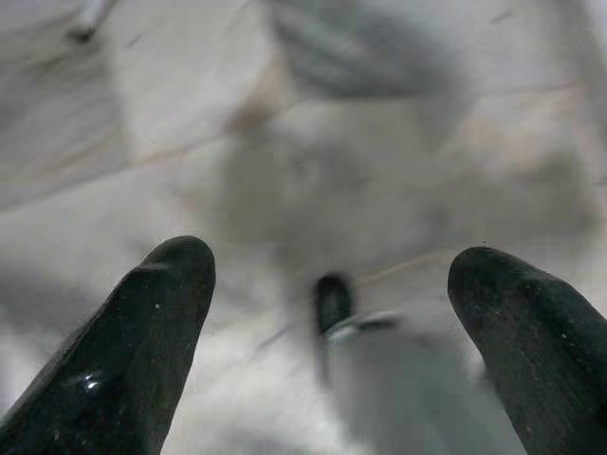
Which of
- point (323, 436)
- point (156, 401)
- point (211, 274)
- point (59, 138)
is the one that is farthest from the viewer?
point (59, 138)

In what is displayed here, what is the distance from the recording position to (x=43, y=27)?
0.790 metres

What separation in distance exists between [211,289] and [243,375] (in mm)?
571

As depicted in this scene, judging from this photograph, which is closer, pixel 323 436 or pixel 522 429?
pixel 522 429

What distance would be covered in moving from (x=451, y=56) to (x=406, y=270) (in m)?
0.454

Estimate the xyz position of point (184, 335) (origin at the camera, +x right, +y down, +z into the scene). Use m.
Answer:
(-0.026, 0.022, 0.080)

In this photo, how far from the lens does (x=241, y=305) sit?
634 mm

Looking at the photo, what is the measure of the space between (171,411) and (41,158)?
0.848 metres

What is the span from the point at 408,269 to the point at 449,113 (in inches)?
13.09

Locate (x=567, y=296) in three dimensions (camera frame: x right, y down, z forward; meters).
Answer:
(0.046, 0.012, 0.069)

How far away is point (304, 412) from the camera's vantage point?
0.612m

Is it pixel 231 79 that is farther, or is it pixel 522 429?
pixel 231 79

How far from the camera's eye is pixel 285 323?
0.628 m

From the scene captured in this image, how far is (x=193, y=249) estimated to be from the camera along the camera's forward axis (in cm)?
9.4

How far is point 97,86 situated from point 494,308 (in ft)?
2.793

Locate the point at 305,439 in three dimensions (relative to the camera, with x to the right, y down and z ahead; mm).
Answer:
(-4, 333, 608)

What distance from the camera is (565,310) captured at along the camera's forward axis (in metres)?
0.066

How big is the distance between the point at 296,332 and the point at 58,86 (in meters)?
0.677

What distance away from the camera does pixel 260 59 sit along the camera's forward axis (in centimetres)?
67.6

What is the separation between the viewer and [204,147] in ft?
2.161

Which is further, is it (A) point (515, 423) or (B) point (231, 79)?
(B) point (231, 79)

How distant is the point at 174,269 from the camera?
79 millimetres

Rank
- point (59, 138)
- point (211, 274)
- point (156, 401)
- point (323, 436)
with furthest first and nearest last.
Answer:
point (59, 138)
point (323, 436)
point (211, 274)
point (156, 401)
